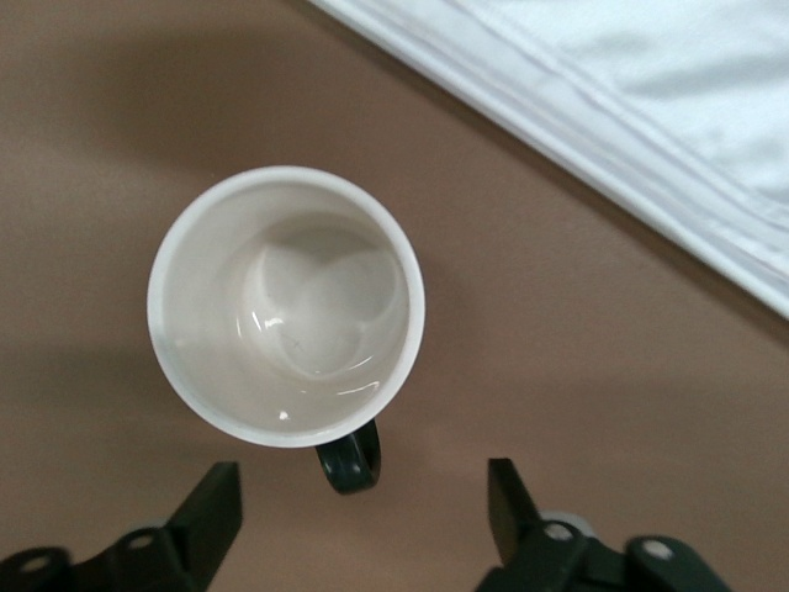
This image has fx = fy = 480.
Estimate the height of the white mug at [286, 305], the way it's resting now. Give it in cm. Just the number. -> 9.9
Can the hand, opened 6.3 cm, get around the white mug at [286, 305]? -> no
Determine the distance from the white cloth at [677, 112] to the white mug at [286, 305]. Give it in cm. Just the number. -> 21.5
